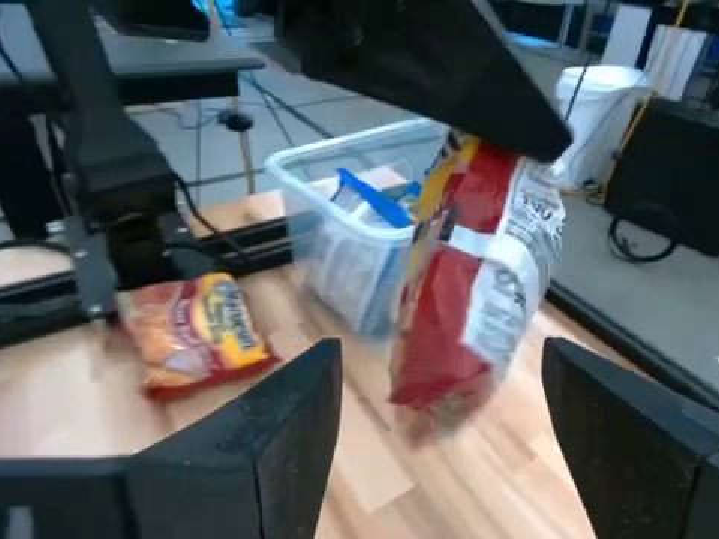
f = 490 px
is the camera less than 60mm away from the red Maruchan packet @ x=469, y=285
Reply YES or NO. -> NO
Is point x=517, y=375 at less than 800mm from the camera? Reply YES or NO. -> YES
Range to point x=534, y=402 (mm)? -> approximately 416mm
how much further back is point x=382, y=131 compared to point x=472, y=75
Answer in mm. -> approximately 401mm
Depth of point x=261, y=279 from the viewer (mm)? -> approximately 561mm
